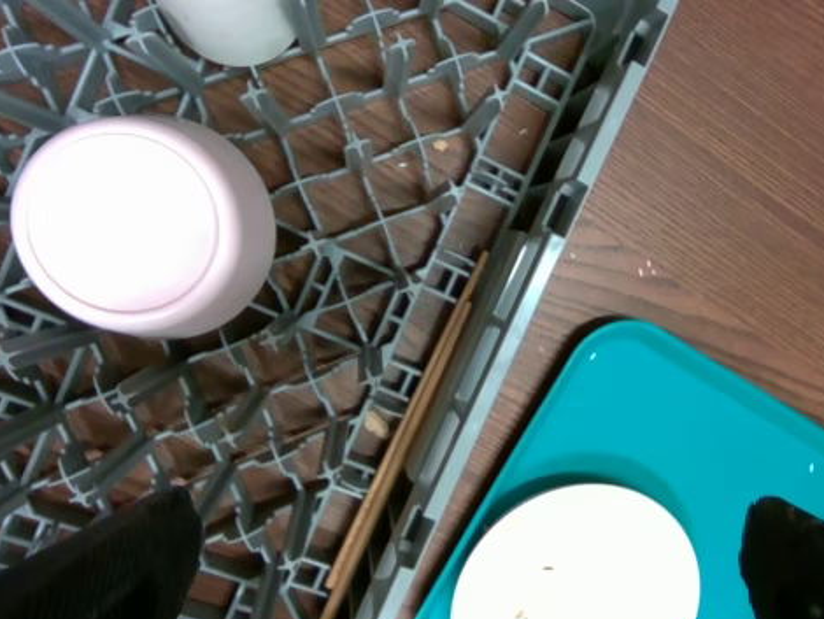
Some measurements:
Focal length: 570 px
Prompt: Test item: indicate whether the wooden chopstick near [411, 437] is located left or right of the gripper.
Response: That's left.

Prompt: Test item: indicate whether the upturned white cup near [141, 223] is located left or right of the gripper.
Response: That's left.

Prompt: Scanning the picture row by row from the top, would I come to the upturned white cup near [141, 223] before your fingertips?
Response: Yes.

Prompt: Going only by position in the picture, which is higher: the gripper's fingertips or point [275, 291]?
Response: Point [275, 291] is higher in the picture.

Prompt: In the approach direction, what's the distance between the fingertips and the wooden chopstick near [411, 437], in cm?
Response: 23.1 cm forward.

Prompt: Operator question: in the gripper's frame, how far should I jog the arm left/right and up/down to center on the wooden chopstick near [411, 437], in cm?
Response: Move the gripper 4.1 cm left and 16.3 cm down.

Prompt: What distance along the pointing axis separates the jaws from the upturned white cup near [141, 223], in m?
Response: 0.180 m more.

